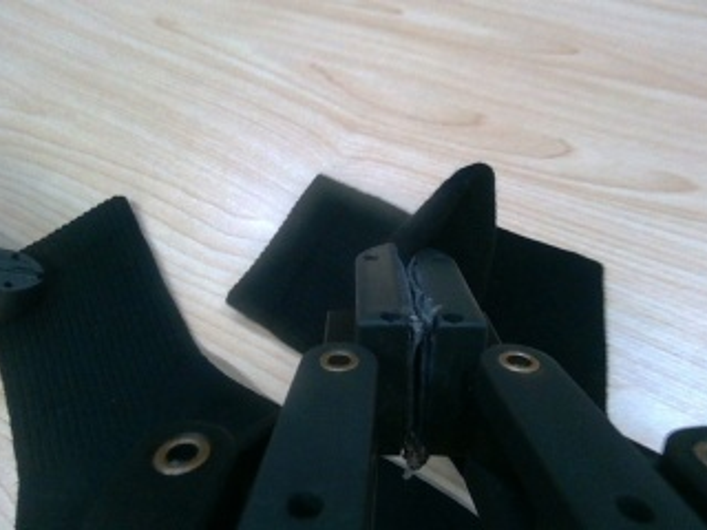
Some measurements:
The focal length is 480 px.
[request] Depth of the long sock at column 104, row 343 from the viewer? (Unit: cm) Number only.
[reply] 19.2
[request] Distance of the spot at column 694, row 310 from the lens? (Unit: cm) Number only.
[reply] 17.3
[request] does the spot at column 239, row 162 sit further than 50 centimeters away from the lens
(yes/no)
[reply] No
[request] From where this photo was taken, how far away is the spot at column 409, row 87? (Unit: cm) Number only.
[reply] 24.4
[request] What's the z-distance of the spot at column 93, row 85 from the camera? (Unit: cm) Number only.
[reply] 27.6
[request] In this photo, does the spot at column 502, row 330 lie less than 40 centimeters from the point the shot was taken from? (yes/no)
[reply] Yes
